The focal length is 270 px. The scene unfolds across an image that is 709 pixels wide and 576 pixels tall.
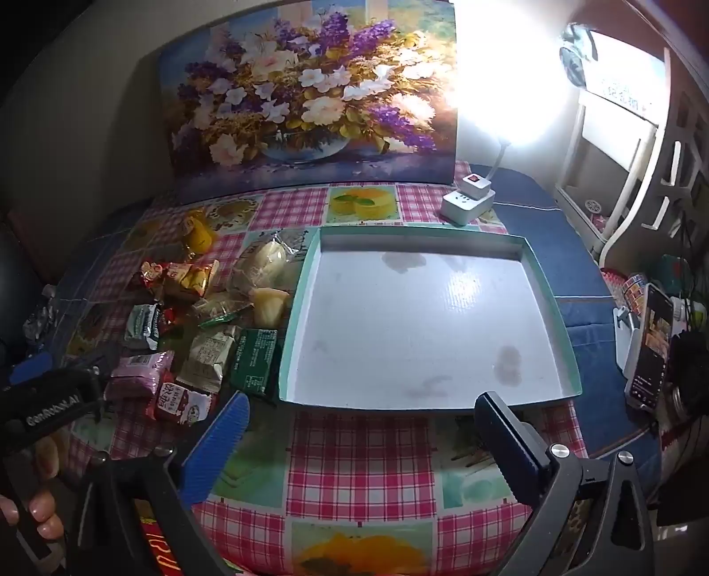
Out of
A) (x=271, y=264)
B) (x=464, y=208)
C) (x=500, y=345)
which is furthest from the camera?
(x=464, y=208)

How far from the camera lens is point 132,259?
40.1 cm

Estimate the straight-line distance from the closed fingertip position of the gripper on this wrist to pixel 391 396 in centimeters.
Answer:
12.4

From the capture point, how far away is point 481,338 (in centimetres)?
27.2

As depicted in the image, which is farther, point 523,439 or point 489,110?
point 489,110

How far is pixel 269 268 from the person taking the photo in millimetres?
290

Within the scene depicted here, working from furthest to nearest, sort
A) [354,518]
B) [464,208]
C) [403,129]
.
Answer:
[403,129]
[464,208]
[354,518]

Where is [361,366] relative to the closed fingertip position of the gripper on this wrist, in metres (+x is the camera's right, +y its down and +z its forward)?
(0.001, 0.016, 0.133)

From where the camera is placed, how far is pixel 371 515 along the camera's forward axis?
175mm

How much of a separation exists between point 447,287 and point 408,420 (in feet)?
0.541

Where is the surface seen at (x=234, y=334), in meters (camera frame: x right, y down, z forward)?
(-0.135, 0.025, 0.272)

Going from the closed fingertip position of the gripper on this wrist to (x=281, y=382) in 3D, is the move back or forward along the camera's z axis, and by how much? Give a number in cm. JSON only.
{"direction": "forward", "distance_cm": 9.8}

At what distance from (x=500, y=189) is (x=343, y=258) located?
379 millimetres

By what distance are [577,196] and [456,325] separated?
1.973 ft

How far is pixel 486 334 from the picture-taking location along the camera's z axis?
10.80 inches

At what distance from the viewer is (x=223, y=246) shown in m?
0.390

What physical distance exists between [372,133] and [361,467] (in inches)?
19.63

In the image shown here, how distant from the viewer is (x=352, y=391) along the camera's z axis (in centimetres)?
24.7

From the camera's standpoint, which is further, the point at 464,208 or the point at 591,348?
the point at 464,208

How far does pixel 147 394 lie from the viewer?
0.735 ft

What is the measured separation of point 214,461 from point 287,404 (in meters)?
0.151

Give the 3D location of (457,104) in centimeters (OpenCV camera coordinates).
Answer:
(17.8, -37.3, 36.1)

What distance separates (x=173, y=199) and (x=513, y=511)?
842 mm

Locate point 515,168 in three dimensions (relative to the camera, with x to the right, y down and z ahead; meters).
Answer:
(0.384, -0.353, 0.524)

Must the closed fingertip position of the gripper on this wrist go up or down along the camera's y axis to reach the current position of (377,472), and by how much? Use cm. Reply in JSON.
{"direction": "down", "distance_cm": 9.9}

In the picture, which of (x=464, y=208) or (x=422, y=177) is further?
(x=422, y=177)

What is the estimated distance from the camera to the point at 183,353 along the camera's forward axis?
0.279 metres
